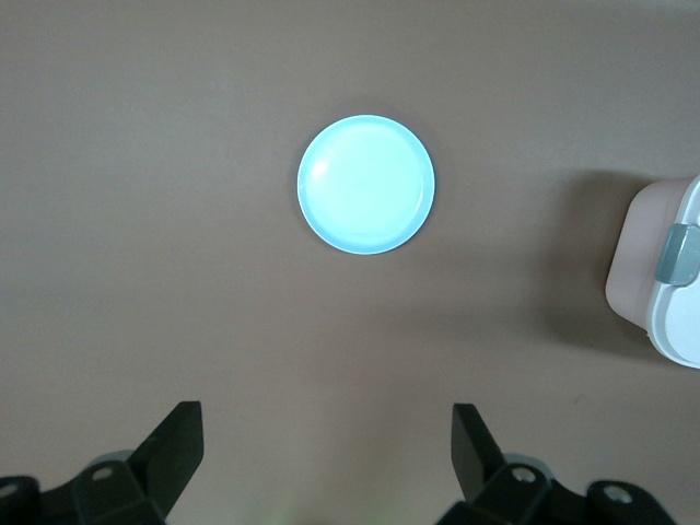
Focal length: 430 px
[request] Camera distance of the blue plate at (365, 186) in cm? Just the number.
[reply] 58.8
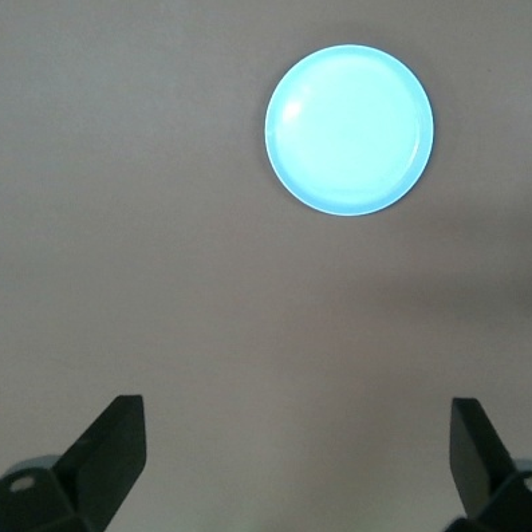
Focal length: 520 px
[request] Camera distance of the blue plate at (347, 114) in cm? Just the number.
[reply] 58.4
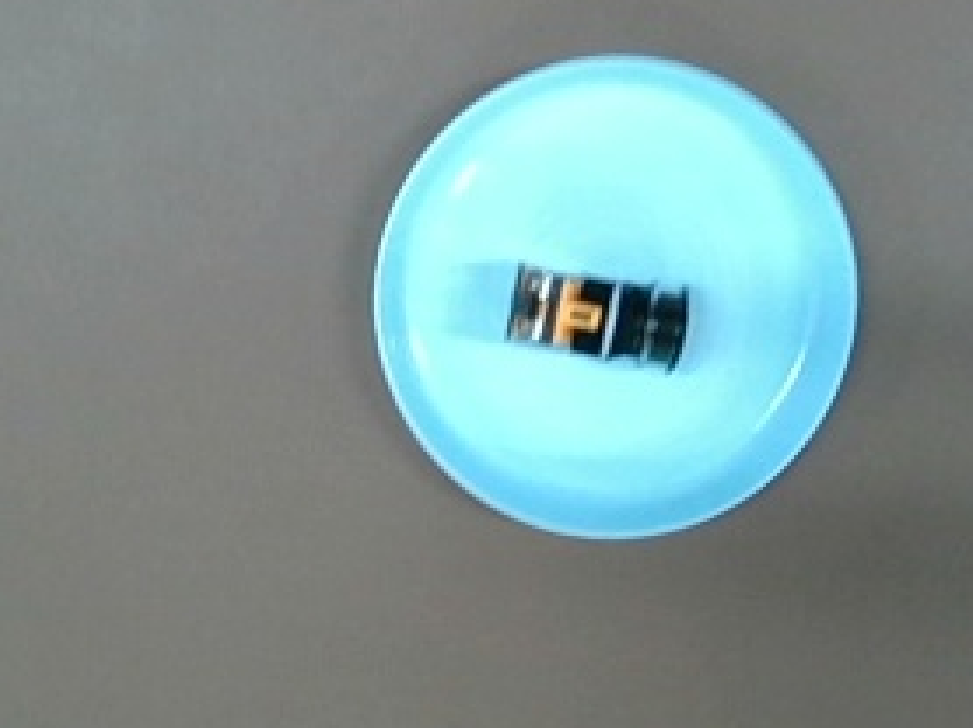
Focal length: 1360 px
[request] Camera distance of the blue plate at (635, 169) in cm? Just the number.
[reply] 53.5
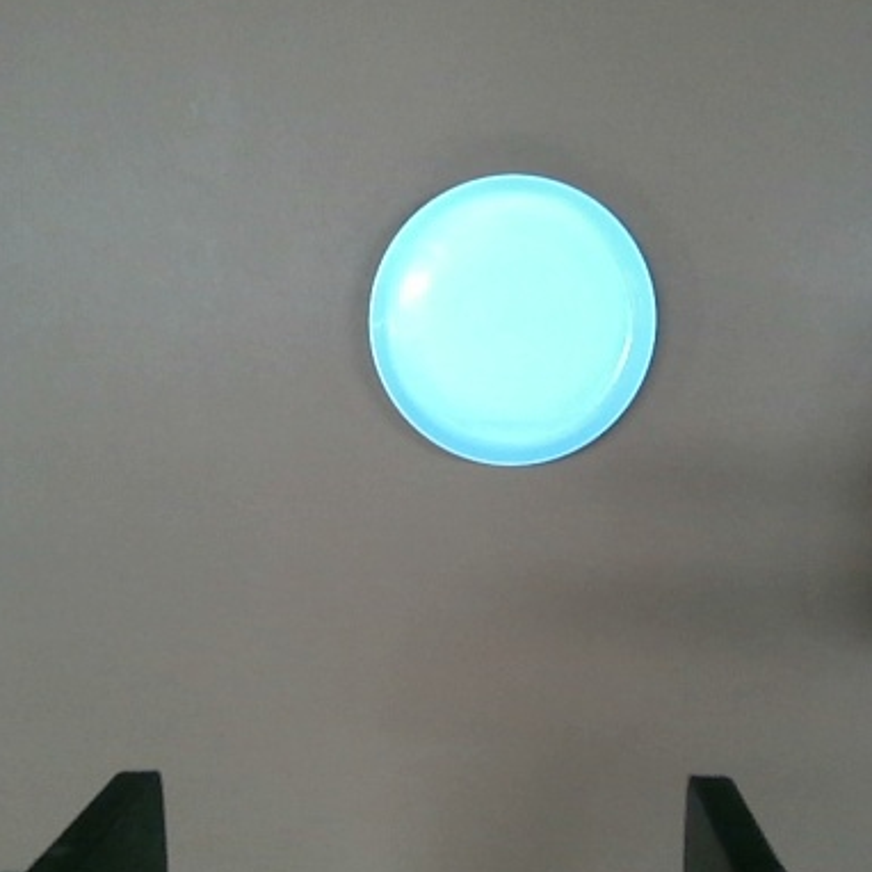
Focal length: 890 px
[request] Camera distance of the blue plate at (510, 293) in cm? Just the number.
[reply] 58.4
